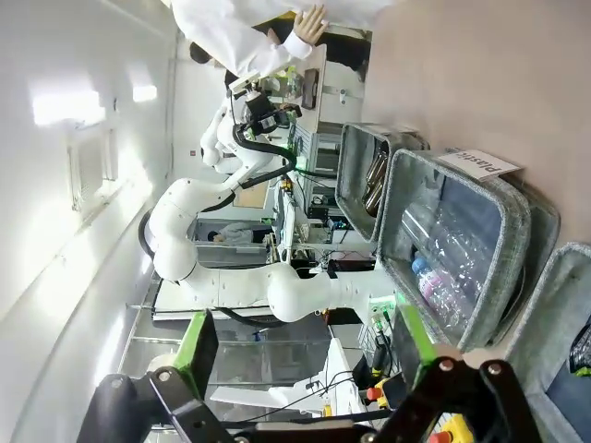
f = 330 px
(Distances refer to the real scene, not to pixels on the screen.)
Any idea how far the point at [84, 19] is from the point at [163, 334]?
3.21 m

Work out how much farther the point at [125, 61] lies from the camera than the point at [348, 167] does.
2.05 m

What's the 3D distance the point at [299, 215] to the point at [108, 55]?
2.35 m

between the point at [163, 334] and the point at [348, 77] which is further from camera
the point at [163, 334]

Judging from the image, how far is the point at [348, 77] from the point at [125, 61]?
2.46 m

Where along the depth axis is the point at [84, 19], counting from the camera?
1.93 m

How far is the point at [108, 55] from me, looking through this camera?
2.51 m

